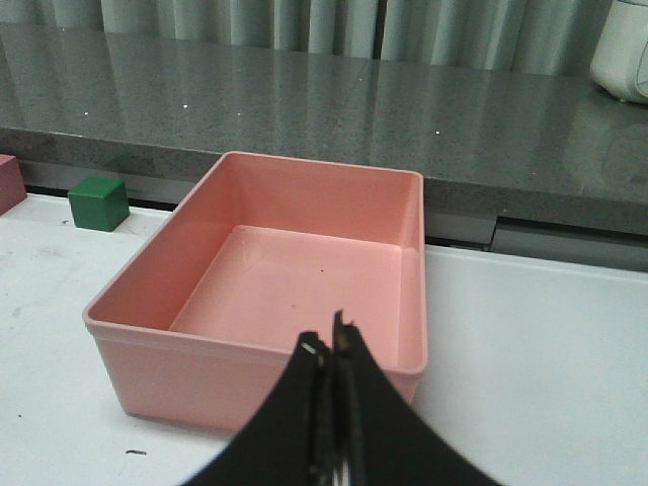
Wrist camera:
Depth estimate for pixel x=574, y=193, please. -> 22.8 inches.
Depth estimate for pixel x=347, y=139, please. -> 27.3 inches.
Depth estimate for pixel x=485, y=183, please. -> 23.2 inches.
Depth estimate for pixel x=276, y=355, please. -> 13.0 inches.
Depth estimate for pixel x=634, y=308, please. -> 21.7 inches.
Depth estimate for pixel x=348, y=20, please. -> 44.8 inches.
